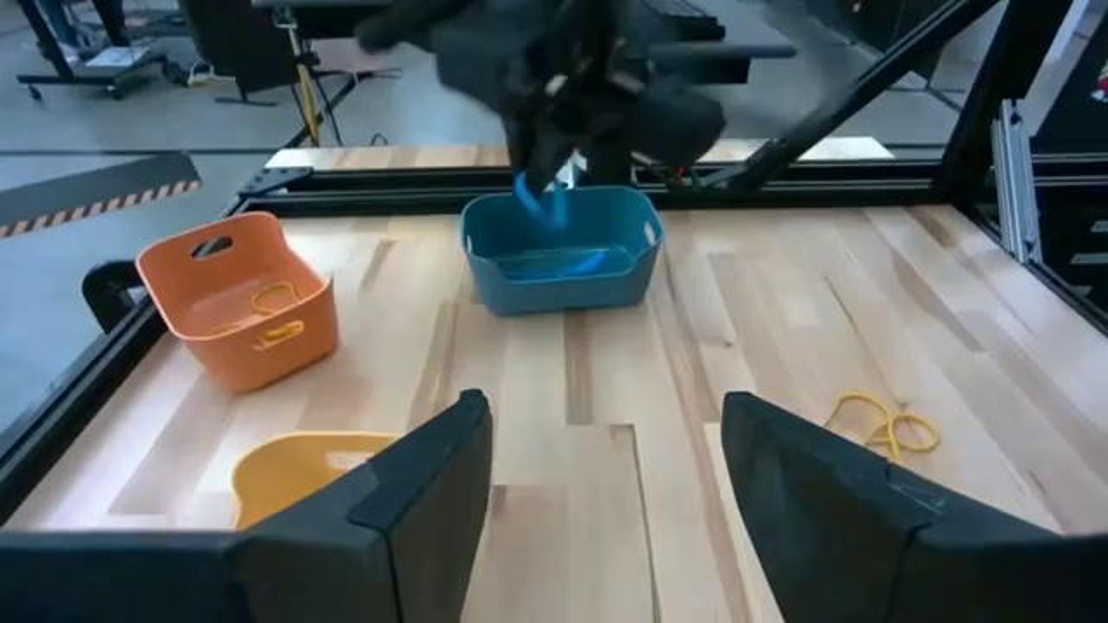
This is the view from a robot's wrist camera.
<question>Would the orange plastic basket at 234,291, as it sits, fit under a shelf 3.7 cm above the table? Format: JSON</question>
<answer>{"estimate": false}</answer>
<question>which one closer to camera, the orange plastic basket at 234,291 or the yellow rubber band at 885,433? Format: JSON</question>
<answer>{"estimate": "yellow rubber band"}</answer>
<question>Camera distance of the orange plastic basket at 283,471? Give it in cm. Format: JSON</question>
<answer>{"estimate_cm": 28.4}</answer>
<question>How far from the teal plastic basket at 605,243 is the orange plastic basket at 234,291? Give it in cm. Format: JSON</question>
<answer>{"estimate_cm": 31.7}</answer>
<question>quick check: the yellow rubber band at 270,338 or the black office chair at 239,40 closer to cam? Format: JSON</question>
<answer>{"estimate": "yellow rubber band"}</answer>
